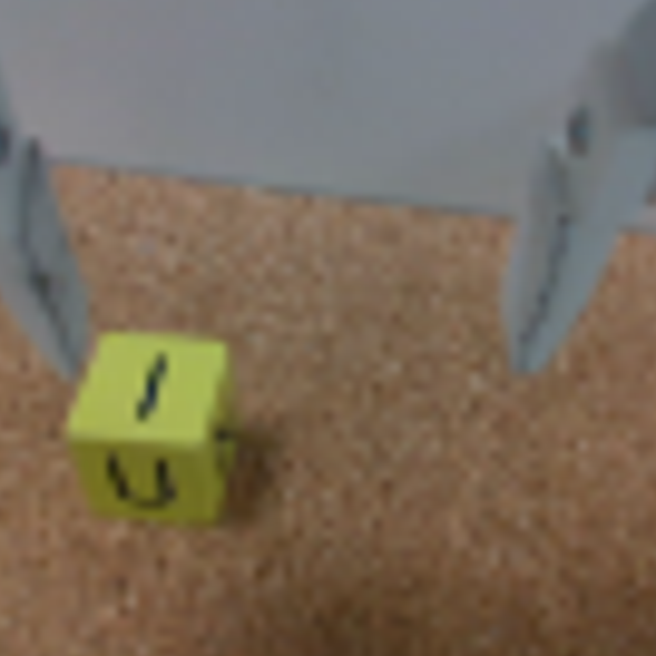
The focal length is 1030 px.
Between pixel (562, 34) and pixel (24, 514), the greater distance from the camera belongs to pixel (562, 34).
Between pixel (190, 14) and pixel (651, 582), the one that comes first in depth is pixel (651, 582).
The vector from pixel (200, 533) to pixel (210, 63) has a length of 6.5 inches.
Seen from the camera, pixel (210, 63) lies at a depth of 13.8 inches.
